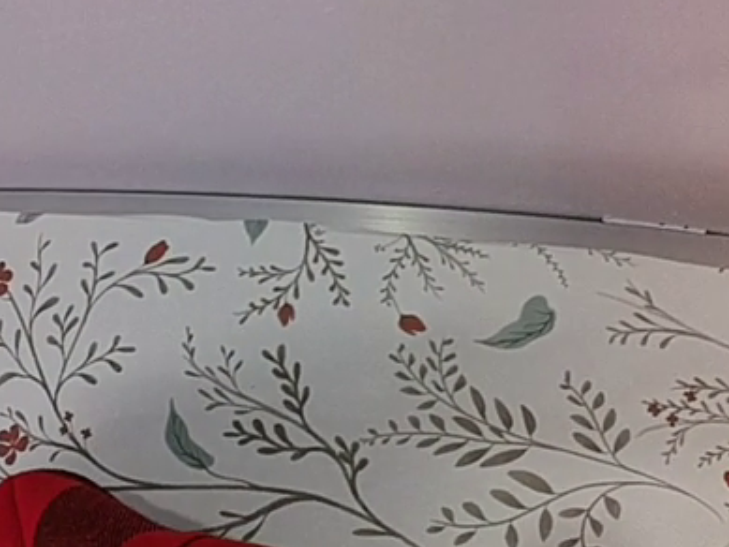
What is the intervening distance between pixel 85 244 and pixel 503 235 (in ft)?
0.55

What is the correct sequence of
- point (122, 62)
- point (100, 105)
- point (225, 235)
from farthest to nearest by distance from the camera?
point (225, 235)
point (100, 105)
point (122, 62)

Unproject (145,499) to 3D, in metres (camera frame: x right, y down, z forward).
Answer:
(-0.073, 0.075, 0.196)

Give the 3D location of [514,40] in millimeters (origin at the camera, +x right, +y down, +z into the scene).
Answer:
(41, -64, 163)

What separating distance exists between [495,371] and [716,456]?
79mm

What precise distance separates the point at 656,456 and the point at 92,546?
0.17 m

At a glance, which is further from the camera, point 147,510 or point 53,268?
point 53,268

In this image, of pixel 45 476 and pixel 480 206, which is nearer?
pixel 45 476

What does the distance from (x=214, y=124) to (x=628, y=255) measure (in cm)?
15.4

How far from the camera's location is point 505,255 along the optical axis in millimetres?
221

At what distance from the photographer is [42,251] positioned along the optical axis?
9.80 inches

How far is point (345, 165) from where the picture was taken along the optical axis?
0.23 metres

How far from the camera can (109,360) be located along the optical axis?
22.1 centimetres

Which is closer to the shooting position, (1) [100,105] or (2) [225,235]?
(1) [100,105]

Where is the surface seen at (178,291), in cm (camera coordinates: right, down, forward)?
(-6.9, 0.6, 23.1)

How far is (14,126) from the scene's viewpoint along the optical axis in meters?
0.23

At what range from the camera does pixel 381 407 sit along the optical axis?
0.661ft

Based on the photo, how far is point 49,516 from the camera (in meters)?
0.15

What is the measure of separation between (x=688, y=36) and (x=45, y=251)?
249 mm

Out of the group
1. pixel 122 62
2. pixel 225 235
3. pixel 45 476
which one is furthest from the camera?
pixel 225 235

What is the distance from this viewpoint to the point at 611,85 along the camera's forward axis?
0.555 feet

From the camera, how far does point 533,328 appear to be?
20.7 centimetres

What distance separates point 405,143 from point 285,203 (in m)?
0.06
